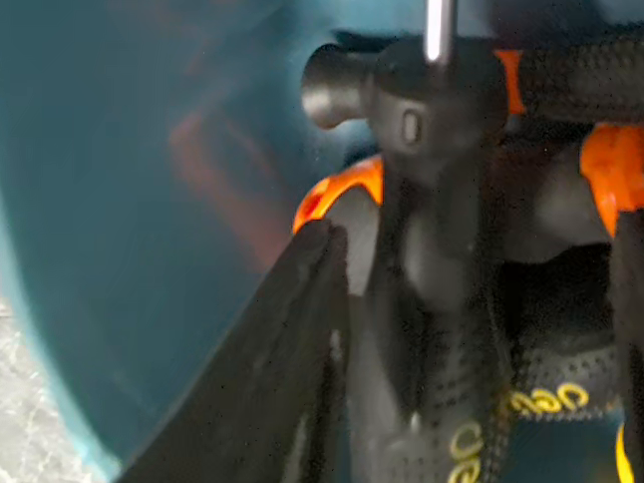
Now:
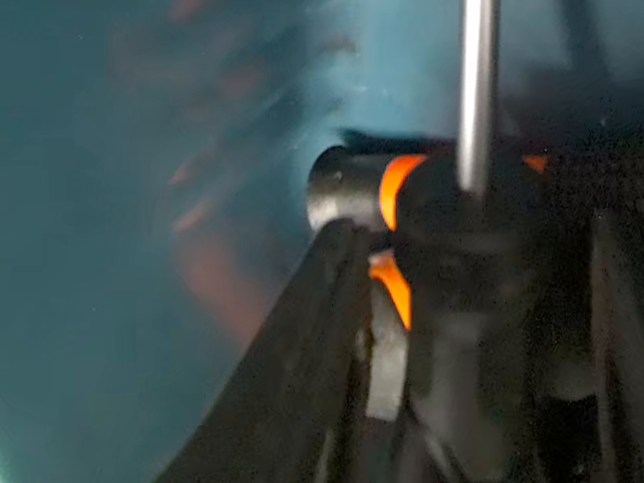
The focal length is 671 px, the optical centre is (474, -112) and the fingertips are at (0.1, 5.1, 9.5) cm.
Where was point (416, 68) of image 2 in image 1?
out of view
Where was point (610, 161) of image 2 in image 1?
[568, 53]
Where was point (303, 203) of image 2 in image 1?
[298, 104]
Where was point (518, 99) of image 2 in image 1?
[486, 4]
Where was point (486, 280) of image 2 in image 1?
[446, 131]
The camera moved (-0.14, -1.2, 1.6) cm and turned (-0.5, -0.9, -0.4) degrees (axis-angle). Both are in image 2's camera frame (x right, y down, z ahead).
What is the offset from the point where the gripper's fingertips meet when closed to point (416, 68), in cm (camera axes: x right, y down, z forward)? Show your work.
In image 1: out of view, so can't triangulate
Estimated depth ~ 11.1 cm
Right of the camera ~ -1.0 cm
Down from the camera ~ 2.8 cm
Offset = (right, down, depth) - fingertips = (-1.0, 2.8, 11.1) - (0.1, 5.1, 9.5) = (-1.1, -2.3, 1.6) cm
Between the fingers? no
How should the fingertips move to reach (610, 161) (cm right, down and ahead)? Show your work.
In image 1: (568, 53)
Lens distortion: small
With the camera's turn undone = (568, 53) rotated by (0.5, 0.9, 0.4) degrees = (577, 48)
Parallax in y = 48 - 161 = -113 px
Pixels from centre = 48 - (-112) = 160 px
Depth = (focal length * move down - pixels from centre * move ahead) / parallax = (671 * (-1.2) - 160 * 1.6) / (-113) = (-805.2 - 256) / (-113) = -1061.2 / (-113) = 9.4 cm
Right of the camera ~ 1.9 cm
Down from the camera ~ 3.6 cm
Offset = (right, down, depth) - fingertips = (1.9, 3.6, 9.4) - (0.1, 5.1, 9.5) = (1.8, -1.5, -0.1) cm
Between the fingers? maybe
